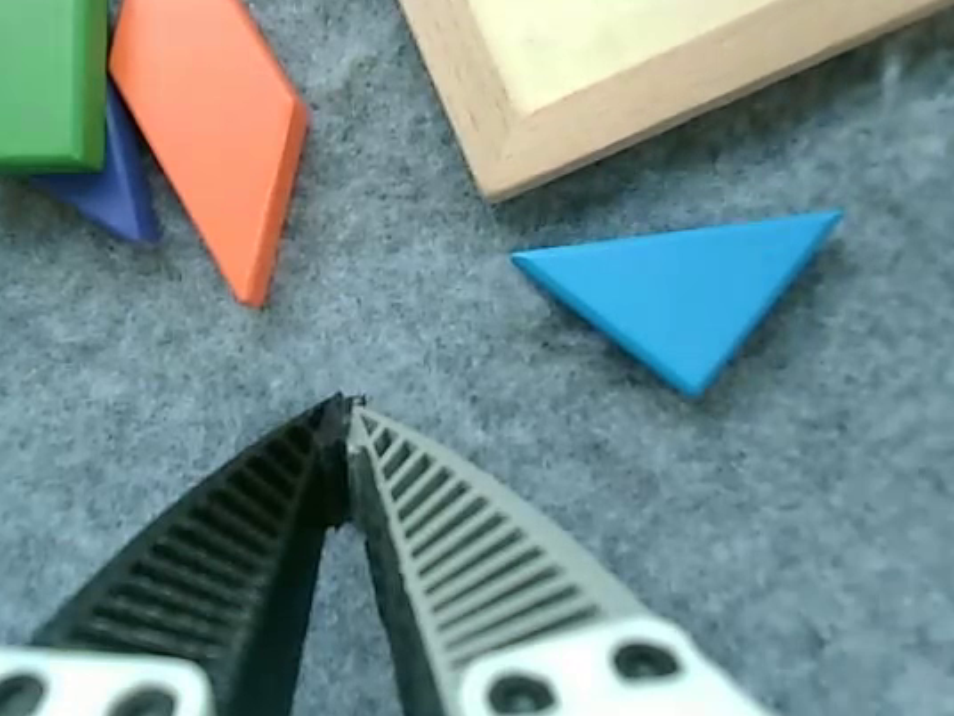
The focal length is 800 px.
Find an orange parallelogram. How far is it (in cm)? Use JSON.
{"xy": [205, 89], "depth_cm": 12.9}
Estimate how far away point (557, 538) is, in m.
0.091
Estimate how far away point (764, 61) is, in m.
0.117
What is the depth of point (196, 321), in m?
0.136
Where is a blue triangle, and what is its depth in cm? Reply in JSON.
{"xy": [686, 285], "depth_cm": 11.2}
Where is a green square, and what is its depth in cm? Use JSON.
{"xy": [2, 63], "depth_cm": 12.7}
